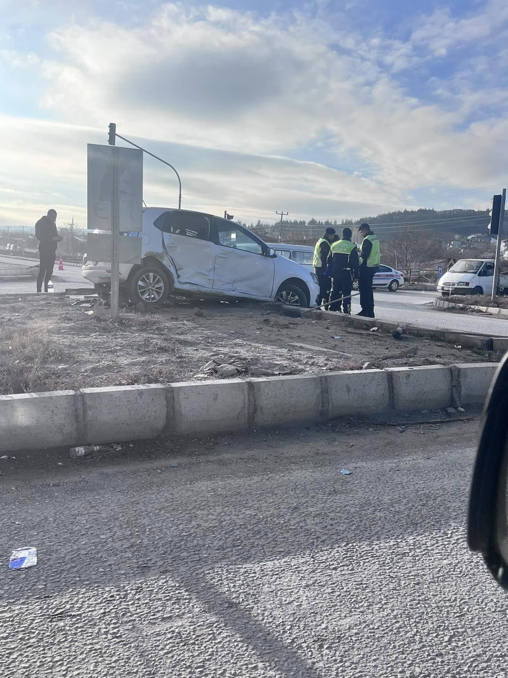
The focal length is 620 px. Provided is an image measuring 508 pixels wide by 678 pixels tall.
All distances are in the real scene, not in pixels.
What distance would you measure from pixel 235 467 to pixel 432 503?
1242mm

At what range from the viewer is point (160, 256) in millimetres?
10659

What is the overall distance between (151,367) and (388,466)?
2681 millimetres

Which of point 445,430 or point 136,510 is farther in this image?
point 445,430

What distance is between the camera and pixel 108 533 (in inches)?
118

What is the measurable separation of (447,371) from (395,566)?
3.36m

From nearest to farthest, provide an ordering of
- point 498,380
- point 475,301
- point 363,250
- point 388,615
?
point 498,380 → point 388,615 → point 363,250 → point 475,301

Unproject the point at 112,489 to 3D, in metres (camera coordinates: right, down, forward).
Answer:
(-0.81, 0.86, 3.57)

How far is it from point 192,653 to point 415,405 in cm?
394

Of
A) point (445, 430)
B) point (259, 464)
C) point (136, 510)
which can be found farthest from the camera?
point (445, 430)

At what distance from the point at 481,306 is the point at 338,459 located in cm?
1568

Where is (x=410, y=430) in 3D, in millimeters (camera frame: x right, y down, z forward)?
(1254, 731, 5010)

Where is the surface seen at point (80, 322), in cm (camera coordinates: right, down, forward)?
(-250, -24, 889)

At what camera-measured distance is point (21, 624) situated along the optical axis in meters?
2.27

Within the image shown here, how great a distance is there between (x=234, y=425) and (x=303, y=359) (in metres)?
1.93

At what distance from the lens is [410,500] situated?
3.51m

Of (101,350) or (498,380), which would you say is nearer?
(498,380)

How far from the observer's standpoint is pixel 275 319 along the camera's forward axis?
33.9ft

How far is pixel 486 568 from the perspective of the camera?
4.25 feet

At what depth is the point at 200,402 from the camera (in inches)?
186

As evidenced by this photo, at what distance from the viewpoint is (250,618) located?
233 cm

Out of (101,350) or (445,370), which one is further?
(101,350)

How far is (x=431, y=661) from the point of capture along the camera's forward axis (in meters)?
2.11
